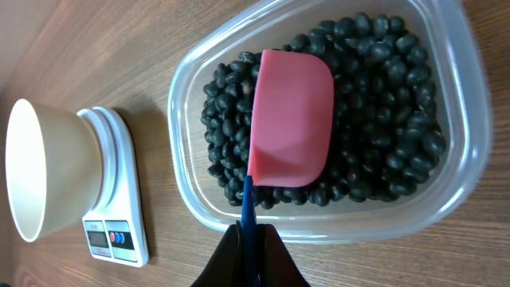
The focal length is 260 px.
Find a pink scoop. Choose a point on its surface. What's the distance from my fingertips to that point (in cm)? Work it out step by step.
Where the fingertips would meet: at (251, 238), depth ≈ 9.5 cm
Pink scoop: at (295, 94), depth ≈ 12.0 cm
Forward = object depth − fingertip depth = 12.0 − 9.5 = 2.5 cm
Right of the fingertips ≈ 2.0 cm
Down from the fingertips ≈ -5.7 cm
Straight-line distance = √(forward² + right² + down²) = √(2.5² + 2.0² + (-5.7)²) = 6.5 cm
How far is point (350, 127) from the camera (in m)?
0.130
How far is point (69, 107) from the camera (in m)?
0.485
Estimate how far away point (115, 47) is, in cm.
37.0
